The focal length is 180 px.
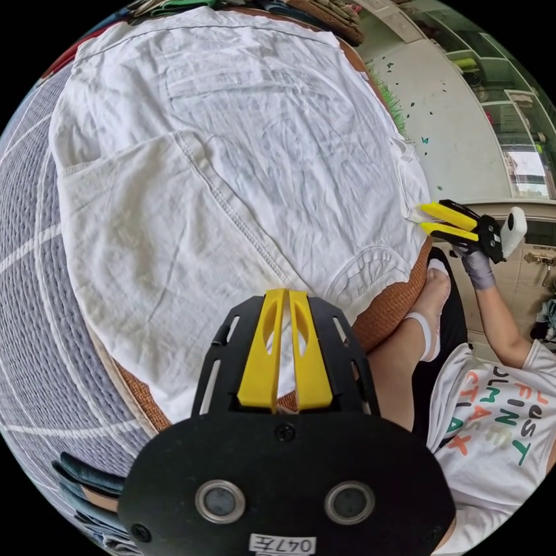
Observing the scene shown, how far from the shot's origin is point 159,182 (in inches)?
6.38

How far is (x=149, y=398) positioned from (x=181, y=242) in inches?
7.32

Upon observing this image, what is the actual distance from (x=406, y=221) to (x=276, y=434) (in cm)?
51.2

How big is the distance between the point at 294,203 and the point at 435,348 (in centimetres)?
52.6

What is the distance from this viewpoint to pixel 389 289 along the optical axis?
354 millimetres

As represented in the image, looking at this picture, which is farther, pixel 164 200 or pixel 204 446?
pixel 164 200

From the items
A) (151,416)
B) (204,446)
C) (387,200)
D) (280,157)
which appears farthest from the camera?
(387,200)

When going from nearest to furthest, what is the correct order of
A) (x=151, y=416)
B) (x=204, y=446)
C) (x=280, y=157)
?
(x=204, y=446) → (x=151, y=416) → (x=280, y=157)

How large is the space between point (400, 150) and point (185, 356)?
0.679m

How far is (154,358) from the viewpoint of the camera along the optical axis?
14.2 centimetres

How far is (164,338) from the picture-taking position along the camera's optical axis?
154 mm

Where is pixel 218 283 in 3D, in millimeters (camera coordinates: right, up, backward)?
(-65, -6, -194)

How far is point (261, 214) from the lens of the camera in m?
0.222

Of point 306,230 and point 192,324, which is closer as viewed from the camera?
point 192,324

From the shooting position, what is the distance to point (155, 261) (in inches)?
6.44

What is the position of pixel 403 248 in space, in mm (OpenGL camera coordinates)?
(294, 76, -368)

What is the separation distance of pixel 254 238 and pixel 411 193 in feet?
1.589

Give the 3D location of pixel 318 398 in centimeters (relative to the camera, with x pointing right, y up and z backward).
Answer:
(1.5, -4.5, -5.9)

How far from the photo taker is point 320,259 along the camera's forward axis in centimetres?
26.3

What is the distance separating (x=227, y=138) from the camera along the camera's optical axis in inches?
7.79

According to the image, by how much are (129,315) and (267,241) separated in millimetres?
173

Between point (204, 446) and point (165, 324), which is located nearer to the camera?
point (204, 446)

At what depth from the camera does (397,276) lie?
0.361 m
